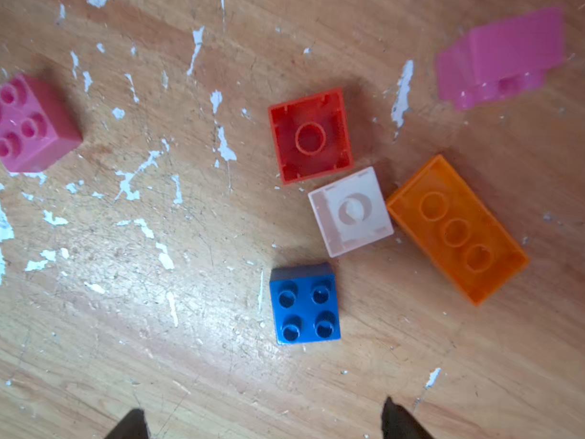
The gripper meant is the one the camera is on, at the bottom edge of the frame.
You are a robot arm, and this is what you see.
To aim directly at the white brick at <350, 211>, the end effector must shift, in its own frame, up.
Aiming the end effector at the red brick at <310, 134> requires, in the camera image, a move up.
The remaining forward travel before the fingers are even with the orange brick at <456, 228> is 7.7 cm.
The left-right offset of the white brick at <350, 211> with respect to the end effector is 3.9 cm right.
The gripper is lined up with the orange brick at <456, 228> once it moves 9.0 cm right and 2.5 cm up.
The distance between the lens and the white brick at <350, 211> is 15.4 cm.
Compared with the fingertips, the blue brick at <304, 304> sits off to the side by 1.8 cm right.
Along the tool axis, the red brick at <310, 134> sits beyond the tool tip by 8.6 cm.
